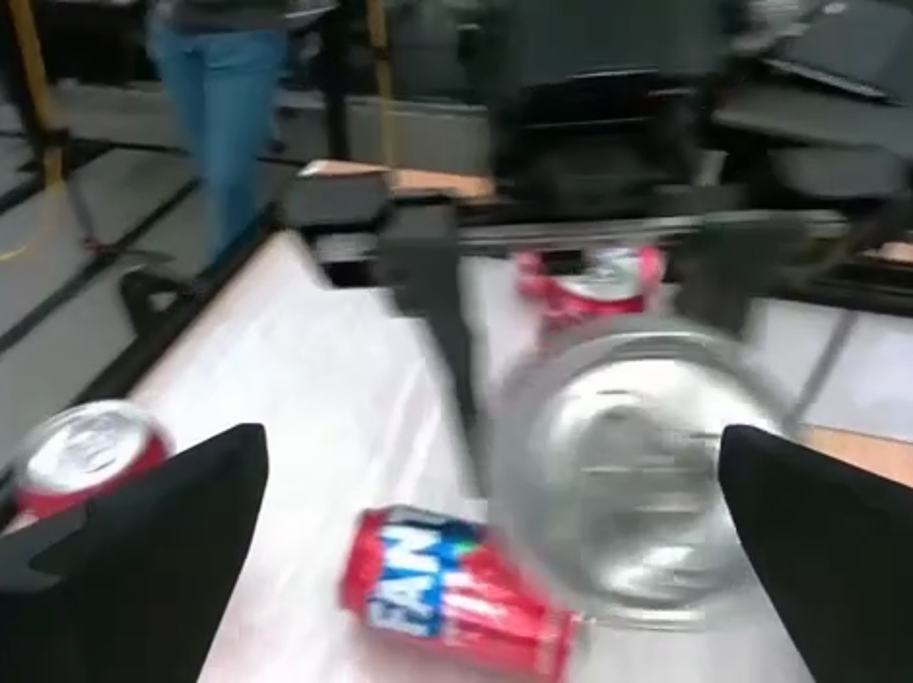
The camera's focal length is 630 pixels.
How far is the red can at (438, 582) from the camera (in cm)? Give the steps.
True span ≈ 11.0 cm
Endpoints: (350, 555), (574, 625)
Span in the image = √((574 - 350)² + (625 - 555)²) = 235 px
Depth = focal length × true span / span in the image = 630 × 11.0 / 235 = 29.5 cm
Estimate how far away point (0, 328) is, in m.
1.85
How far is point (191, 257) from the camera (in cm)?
214.9
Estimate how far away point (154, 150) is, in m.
2.85
